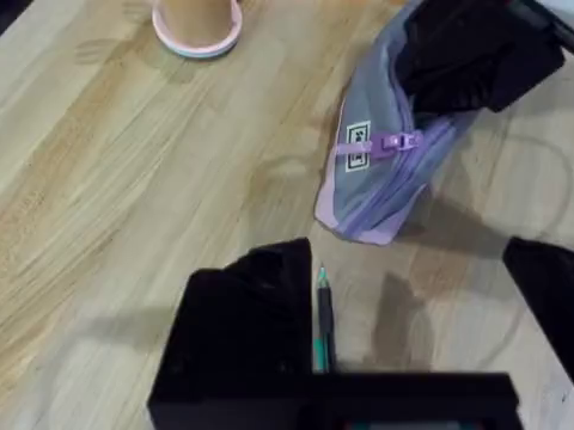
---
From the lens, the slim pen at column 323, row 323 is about 34 cm away.
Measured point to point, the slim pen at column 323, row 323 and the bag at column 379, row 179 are 12 cm apart.
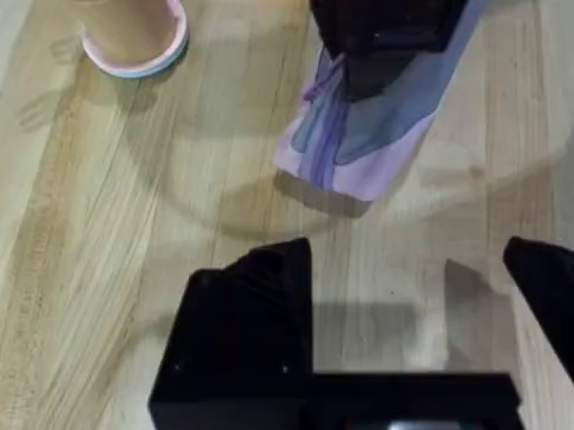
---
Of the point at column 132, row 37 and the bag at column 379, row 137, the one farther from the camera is the point at column 132, row 37.
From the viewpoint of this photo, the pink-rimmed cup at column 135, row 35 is 31 cm away.
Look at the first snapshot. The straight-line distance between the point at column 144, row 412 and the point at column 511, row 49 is 34 cm.
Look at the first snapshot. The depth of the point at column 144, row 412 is 31 cm.
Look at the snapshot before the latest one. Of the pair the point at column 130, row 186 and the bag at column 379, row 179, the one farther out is the point at column 130, row 186.
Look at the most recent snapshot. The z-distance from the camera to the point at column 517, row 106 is 31 cm.
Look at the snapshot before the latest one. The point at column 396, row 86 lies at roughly 31 cm from the camera.
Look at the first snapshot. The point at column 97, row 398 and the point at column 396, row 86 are 30 cm apart.
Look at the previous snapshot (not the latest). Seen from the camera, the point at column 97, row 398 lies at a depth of 31 cm.
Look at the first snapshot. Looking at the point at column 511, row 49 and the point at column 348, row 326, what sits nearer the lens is the point at column 511, row 49.
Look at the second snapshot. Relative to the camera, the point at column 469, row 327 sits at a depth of 27 cm.
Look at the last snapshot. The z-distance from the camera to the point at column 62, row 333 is 29 cm.
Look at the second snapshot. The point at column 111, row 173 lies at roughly 32 cm from the camera.
